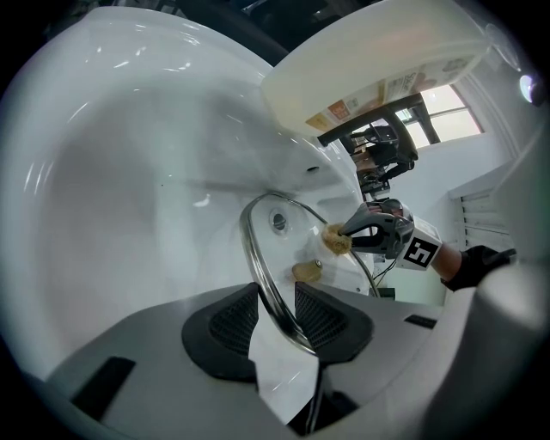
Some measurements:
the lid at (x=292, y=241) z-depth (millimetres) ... 274
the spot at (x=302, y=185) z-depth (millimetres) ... 247
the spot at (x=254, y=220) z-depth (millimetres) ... 219
